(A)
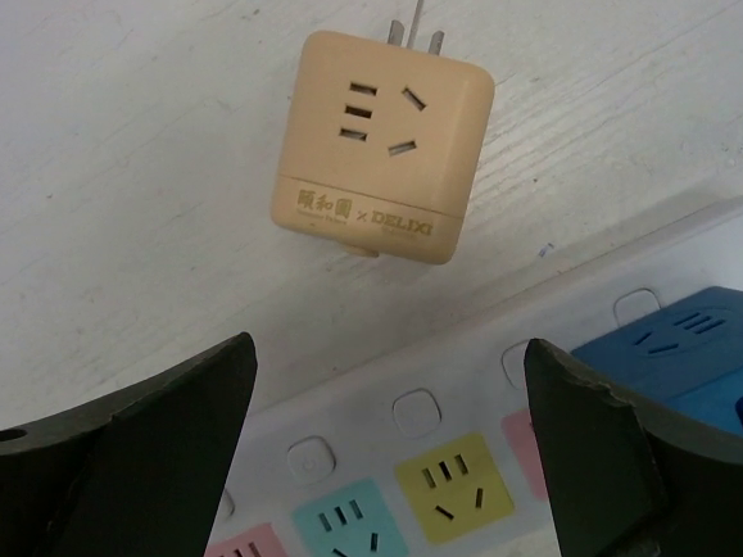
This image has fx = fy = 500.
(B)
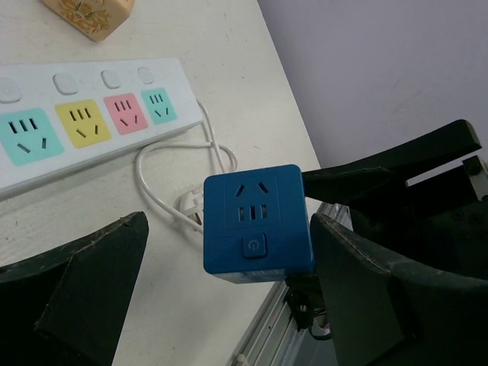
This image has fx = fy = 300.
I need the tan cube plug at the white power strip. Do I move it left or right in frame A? right
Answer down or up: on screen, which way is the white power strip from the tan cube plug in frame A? down
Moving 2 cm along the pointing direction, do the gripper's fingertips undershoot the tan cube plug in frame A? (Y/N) Y
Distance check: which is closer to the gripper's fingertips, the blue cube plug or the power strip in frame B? the blue cube plug
